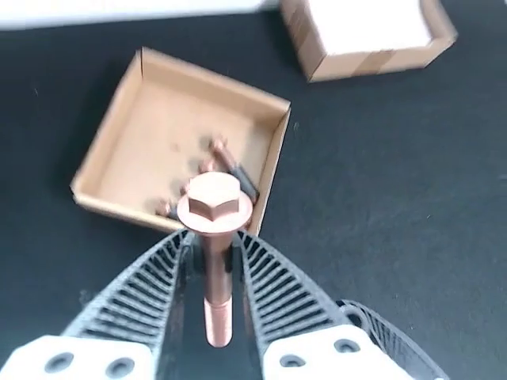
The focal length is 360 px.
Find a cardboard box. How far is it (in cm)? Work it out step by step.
Pixel: (169, 103)
Opposite edges: (157, 228), (213, 73)
Apparent size = sqrt((213 - 157)**2 + (228 - 73)**2) = 165 px
Actual size ~ 16.1 cm
Depth = focal length * actual size / apparent size = 360 * 16.1 / 165 = 35.1 cm
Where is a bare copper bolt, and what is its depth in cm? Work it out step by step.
Pixel: (219, 150)
Opposite edges: (212, 138), (258, 196)
Apparent size = sqrt((258 - 212)**2 + (196 - 138)**2) = 74 px
Actual size ~ 7.6 cm
Depth = focal length * actual size / apparent size = 360 * 7.6 / 74 = 37.0 cm
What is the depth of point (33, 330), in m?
0.288
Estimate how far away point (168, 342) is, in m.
0.087
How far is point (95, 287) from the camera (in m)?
0.307
